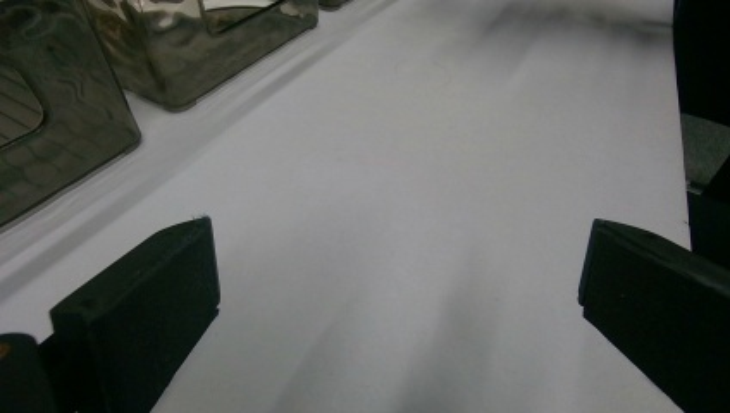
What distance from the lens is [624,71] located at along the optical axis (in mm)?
288

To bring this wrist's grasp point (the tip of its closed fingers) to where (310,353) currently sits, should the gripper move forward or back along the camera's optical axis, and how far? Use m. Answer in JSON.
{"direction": "forward", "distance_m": 0.020}

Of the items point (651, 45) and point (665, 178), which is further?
point (651, 45)

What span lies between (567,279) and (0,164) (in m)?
0.234

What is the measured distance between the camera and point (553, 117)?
9.48 inches

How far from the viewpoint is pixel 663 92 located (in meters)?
0.272

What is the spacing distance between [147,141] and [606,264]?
21.0 centimetres

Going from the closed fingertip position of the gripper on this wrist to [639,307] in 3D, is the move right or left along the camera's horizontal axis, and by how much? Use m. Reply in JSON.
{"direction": "right", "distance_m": 0.047}

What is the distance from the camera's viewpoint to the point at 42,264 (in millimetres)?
147

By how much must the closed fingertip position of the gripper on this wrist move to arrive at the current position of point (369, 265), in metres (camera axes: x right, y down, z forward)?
(-0.008, 0.018, 0.045)

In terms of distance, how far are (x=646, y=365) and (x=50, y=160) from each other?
0.706ft

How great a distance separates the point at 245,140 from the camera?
204 mm

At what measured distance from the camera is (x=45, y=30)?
0.452 ft

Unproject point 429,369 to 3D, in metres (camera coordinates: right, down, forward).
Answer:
(0.023, 0.058, 0.133)

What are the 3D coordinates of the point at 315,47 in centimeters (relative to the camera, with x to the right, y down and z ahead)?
(-3.6, -11.8, 27.5)

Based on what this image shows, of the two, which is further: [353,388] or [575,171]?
[575,171]

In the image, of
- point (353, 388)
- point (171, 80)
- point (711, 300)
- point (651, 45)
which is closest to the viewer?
point (711, 300)

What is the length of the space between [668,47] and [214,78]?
0.373 m

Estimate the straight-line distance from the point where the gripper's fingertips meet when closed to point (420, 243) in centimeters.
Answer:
5.8

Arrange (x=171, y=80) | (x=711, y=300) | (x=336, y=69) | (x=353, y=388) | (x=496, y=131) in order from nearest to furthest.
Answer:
(x=711, y=300) → (x=353, y=388) → (x=171, y=80) → (x=496, y=131) → (x=336, y=69)

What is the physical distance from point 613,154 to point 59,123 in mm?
284

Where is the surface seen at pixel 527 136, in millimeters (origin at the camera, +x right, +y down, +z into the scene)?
(98, -43, 225)

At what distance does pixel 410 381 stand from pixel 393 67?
0.686ft

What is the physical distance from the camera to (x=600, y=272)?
85 millimetres

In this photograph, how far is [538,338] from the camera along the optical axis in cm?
14.4

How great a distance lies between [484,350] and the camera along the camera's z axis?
0.456 feet
